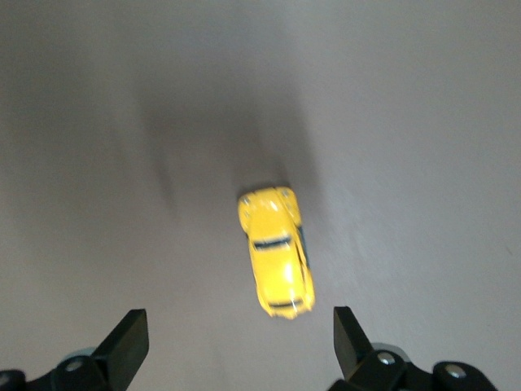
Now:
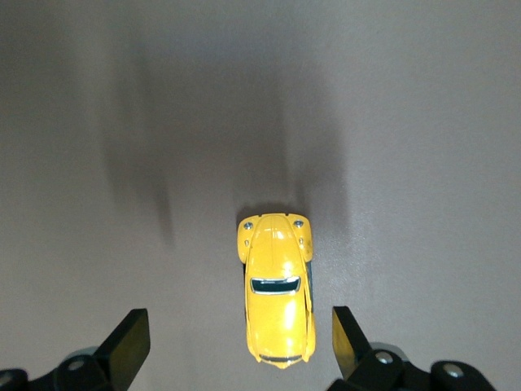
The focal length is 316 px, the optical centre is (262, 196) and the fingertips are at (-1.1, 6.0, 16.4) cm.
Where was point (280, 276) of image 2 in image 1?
[276, 236]
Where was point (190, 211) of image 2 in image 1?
[195, 195]
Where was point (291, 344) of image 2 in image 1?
[293, 290]
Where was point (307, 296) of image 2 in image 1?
[300, 251]
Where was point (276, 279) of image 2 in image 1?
[273, 239]
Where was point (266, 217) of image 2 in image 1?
[259, 191]
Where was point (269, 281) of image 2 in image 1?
[268, 241]
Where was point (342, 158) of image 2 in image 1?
[312, 139]
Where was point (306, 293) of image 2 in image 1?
[299, 248]
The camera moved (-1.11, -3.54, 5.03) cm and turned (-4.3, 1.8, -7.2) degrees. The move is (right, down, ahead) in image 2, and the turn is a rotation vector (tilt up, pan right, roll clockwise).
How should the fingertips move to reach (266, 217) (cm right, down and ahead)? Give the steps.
Same point in image 1: (259, 191)
Lens distortion: small
With the camera's turn undone = (259, 191) rotated by (4.3, -1.8, 7.2) degrees = (251, 166)
Shift in y = 166 − 217 = -51 px
Pixels from centre = 166 − 196 = -30 px
Depth = (focal length × move down − pixels from centre × move ahead) / shift = (316 × (-3.54) − (-30) × 5.03) / (-51) = (-1118.64 − (-150.9)) / (-51) = -967.74 / (-51) = 19.0 cm
Right of the camera = (x − centre x) × depth / focal length = (266 − 262) × 19.0 / 316 = 0.2 cm
Down from the camera = (y − centre y) × depth / focal length = (217 − 196) × 19.0 / 316 = 1.3 cm
From the fingertips = (right, down, depth) − fingertips = (0.2, 1.3, 19.0) − (-1.1, 6.0, 16.4) = (1.3, -4.7, 2.6) cm
Is that point where the fingertips would close? no
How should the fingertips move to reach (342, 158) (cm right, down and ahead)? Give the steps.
Same point in image 1: (312, 139)
Lens distortion: small
With the camera's turn undone = (312, 139) rotated by (4.3, -1.8, 7.2) degrees = (311, 121)
Shift in y = 121 − 158 = -37 px
Pixels from centre = 121 − 196 = -75 px
Depth = (focal length × move down − pixels from centre × move ahead) / shift = (316 × (-3.54) − (-75) × 5.03) / (-37) = (-1118.64 − (-377.25)) / (-37) = -741.39 / (-37) = 20.0 cm
Right of the camera = (x − centre x) × depth / focal length = (342 − 262) × 20.0 / 316 = 5.1 cm
Down from the camera = (y − centre y) × depth / focal length = (158 − 196) × 20.0 / 316 = -2.4 cm
From the fingertips = (right, down, depth) − fingertips = (5.1, -2.4, 20.0) − (-1.1, 6.0, 16.4) = (6.2, -8.4, 3.6) cm
Is that point where the fingertips would close? no
